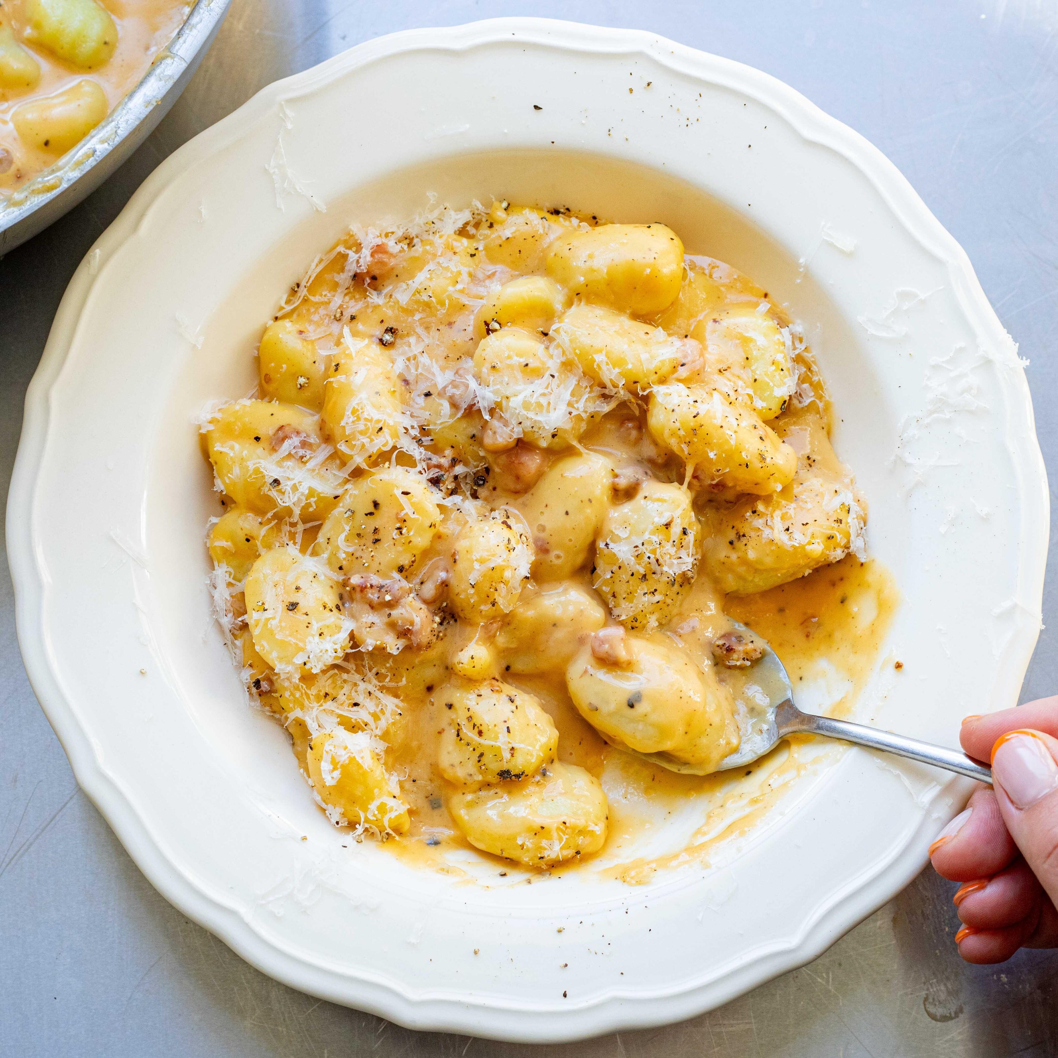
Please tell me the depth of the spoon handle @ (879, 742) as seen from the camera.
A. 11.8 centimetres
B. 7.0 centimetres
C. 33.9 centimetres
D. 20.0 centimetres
C.
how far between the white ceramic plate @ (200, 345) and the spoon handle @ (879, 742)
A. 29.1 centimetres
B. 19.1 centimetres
B.
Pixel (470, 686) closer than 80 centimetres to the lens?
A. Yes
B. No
A.
